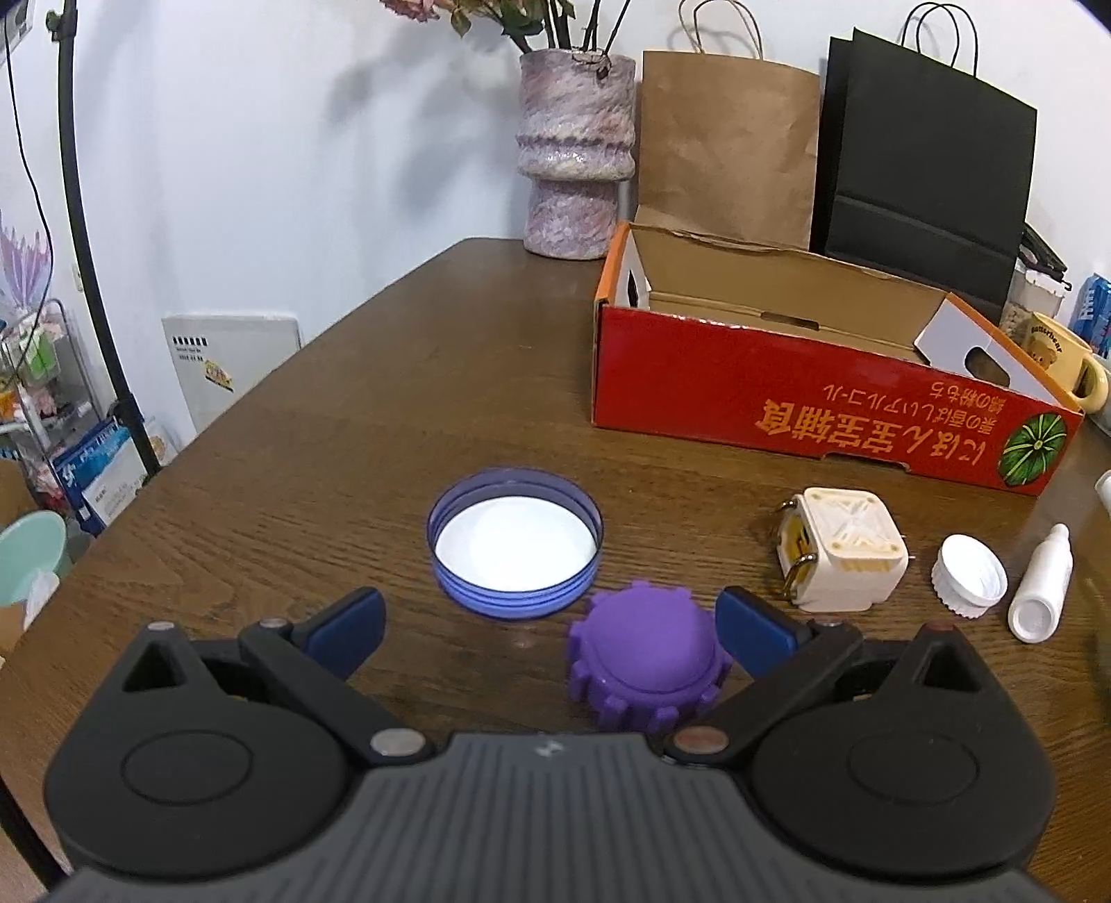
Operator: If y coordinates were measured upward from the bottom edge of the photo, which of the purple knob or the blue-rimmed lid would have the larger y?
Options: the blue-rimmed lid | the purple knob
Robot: the blue-rimmed lid
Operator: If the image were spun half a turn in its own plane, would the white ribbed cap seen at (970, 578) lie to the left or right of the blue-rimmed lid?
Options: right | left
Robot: left
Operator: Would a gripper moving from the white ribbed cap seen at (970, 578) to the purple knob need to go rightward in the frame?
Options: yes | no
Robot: no
